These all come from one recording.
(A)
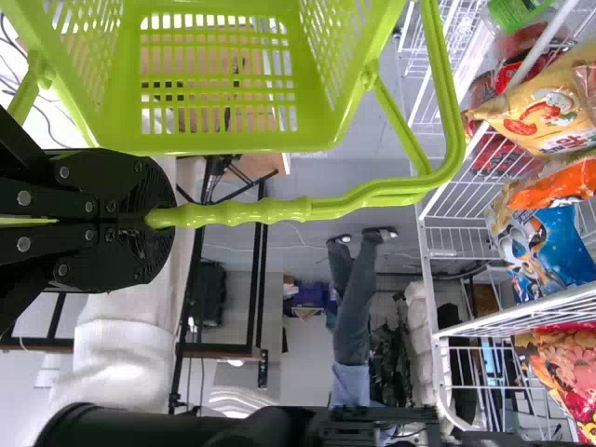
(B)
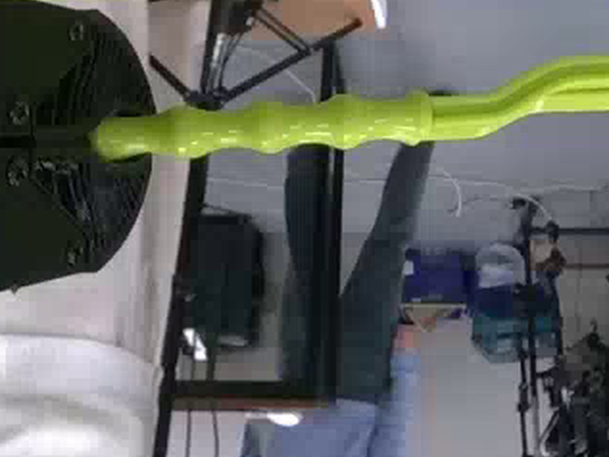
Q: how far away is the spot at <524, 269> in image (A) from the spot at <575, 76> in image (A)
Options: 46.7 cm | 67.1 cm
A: 46.7 cm
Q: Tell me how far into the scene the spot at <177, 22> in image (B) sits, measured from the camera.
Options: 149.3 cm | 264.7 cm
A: 149.3 cm
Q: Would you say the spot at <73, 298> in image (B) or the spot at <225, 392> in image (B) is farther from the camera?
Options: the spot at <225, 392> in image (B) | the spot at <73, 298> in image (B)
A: the spot at <225, 392> in image (B)
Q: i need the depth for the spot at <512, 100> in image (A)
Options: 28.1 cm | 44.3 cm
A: 44.3 cm
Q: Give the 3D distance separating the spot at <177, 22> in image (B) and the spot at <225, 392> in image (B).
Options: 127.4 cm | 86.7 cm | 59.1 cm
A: 86.7 cm
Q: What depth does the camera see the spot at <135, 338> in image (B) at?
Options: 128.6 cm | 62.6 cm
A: 128.6 cm
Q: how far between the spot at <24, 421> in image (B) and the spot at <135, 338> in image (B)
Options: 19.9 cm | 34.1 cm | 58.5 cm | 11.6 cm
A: 19.9 cm
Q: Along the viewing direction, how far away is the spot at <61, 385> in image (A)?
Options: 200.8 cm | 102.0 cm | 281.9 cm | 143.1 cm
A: 102.0 cm
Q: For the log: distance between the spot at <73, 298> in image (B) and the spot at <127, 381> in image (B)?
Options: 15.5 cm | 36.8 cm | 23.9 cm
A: 15.5 cm
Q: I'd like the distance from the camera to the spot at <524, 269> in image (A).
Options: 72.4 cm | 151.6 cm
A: 72.4 cm
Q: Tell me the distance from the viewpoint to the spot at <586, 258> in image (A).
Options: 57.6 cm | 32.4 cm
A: 57.6 cm
